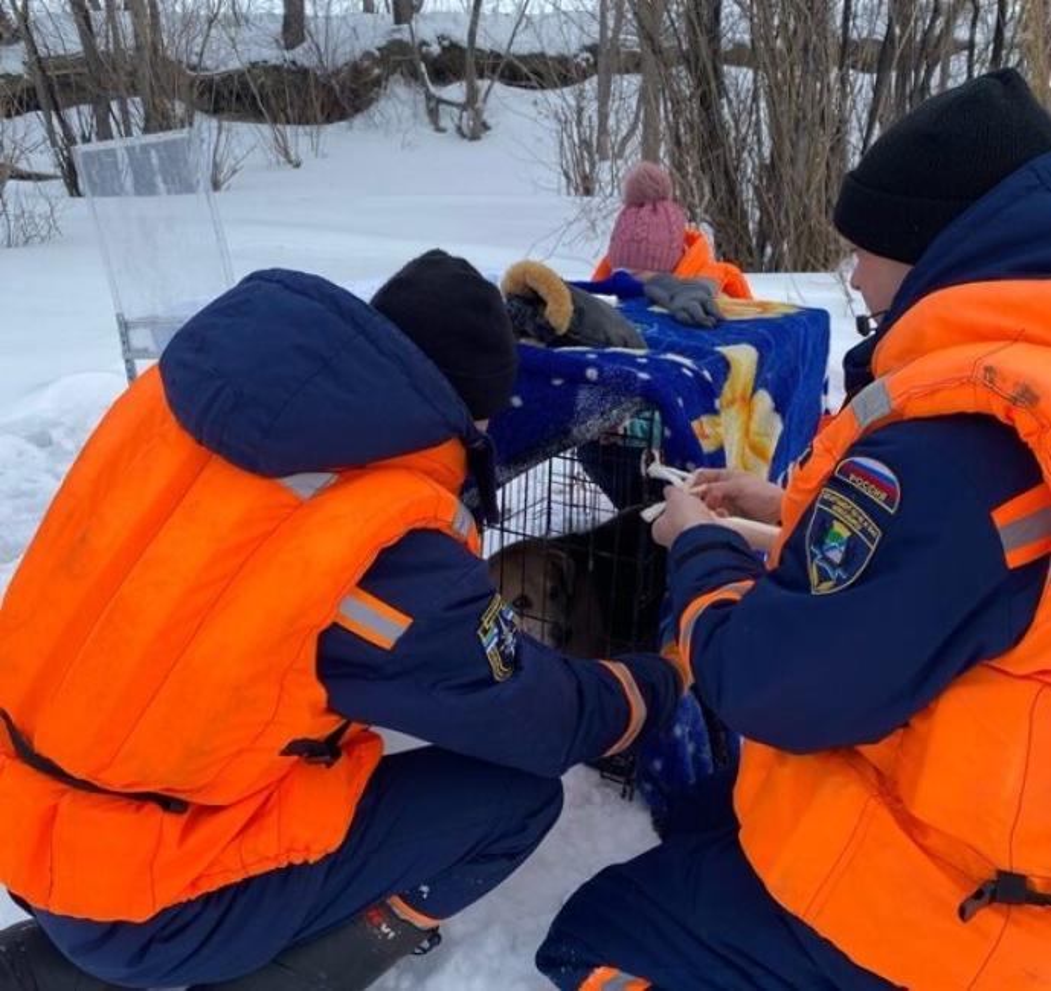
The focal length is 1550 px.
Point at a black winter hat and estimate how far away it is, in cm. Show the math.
Position in the image: (455, 327)
Opposite edges: (409, 262), (508, 401)
Span in pixels = sqrt((508 - 409)**2 + (401 - 262)**2) = 171 px
Actual span ~ 22.9 cm
Depth = focal length * actual span / span in pixels = 1550 * 22.9 / 171 = 207.6 cm
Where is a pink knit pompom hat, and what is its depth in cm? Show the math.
Position in the image: (647, 223)
Opposite edges: (646, 270), (652, 162)
Span in pixels = sqrt((652 - 646)**2 + (270 - 162)**2) = 108 px
Actual span ~ 27.3 cm
Depth = focal length * actual span / span in pixels = 1550 * 27.3 / 108 = 391.8 cm
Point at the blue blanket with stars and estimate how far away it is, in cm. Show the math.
Position in the image: (700, 424)
Opposite edges: (664, 827), (682, 328)
Span in pixels = sqrt((682 - 664)**2 + (827 - 328)**2) = 499 px
Actual span ~ 82.6 cm
Depth = focal length * actual span / span in pixels = 1550 * 82.6 / 499 = 256.6 cm
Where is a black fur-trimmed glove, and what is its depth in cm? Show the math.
Position in the image: (562, 311)
Opposite edges: (501, 285), (644, 348)
Span in pixels = sqrt((644 - 501)**2 + (348 - 285)**2) = 156 px
Actual span ~ 26.8 cm
Depth = focal length * actual span / span in pixels = 1550 * 26.8 / 156 = 266.3 cm
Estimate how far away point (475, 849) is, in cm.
216.0
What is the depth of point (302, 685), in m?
1.940
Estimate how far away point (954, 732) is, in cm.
178.8
